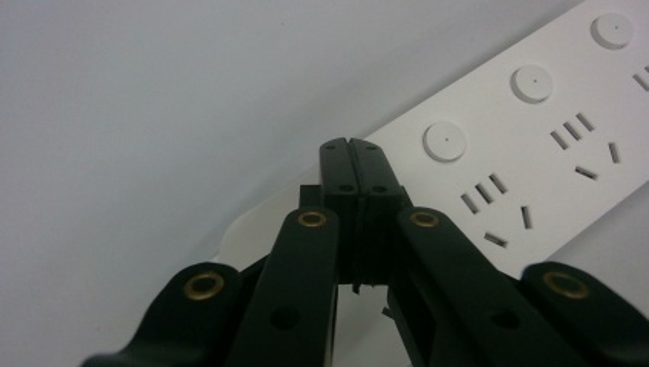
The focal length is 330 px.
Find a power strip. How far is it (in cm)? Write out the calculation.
Location: (528, 144)
Endpoints: (497, 55), (599, 217)
Span in the image = sqrt((599 - 497)**2 + (217 - 55)**2) = 191 px
Physical span ~ 6.8 cm
Depth = focal length * physical span / span in the image = 330 * 6.8 / 191 = 11.7 cm
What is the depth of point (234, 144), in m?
0.148
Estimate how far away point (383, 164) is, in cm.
9.4
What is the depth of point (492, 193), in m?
0.114
